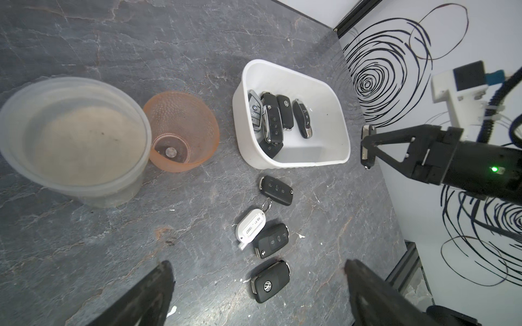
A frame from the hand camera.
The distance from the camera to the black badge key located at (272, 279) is 10.4 inches.
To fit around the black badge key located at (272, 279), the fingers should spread 1.4 inches.
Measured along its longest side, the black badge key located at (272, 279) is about 2.6 inches.
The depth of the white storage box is 16.6 inches.
